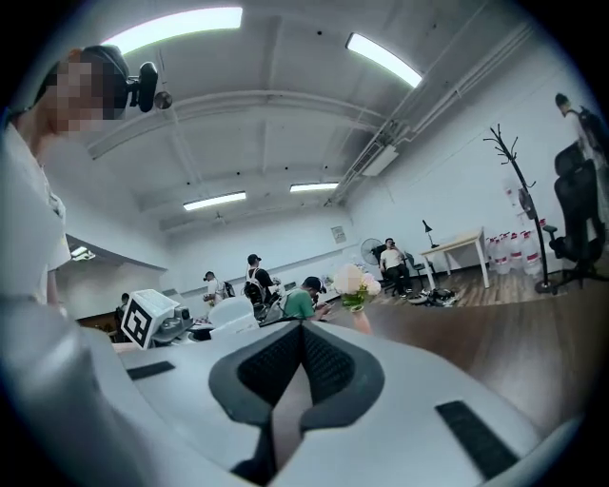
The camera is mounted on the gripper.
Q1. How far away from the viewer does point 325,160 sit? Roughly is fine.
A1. Approx. 300 centimetres.

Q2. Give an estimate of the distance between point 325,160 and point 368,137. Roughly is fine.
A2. Approx. 110 centimetres.

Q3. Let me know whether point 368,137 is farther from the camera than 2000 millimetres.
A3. Yes.

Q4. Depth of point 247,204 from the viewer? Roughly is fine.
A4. Approx. 345 centimetres.

